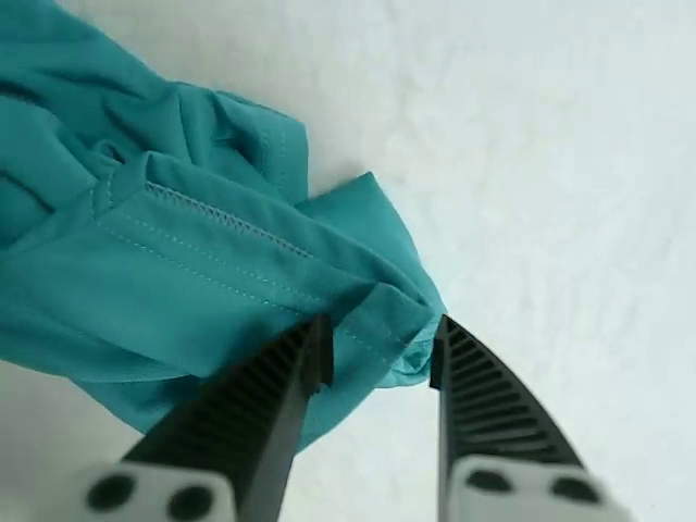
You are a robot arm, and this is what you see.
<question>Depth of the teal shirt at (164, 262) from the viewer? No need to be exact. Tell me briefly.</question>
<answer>Somewhere near 138 mm.</answer>
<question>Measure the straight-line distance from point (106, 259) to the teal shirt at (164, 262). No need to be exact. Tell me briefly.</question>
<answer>16 mm or so.</answer>
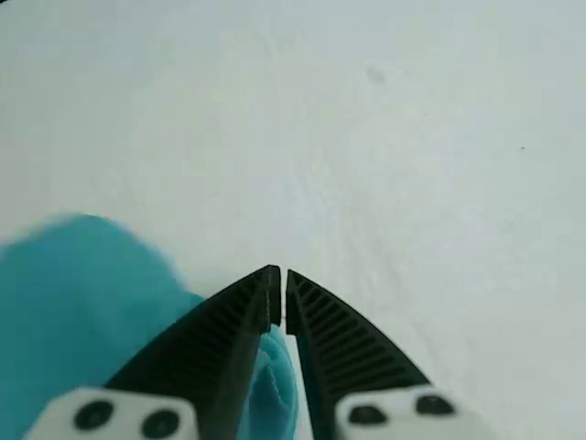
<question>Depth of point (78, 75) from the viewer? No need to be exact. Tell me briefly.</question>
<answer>Somewhere near 253 mm.</answer>
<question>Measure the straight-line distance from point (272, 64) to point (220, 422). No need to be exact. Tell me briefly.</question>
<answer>191 mm or so.</answer>
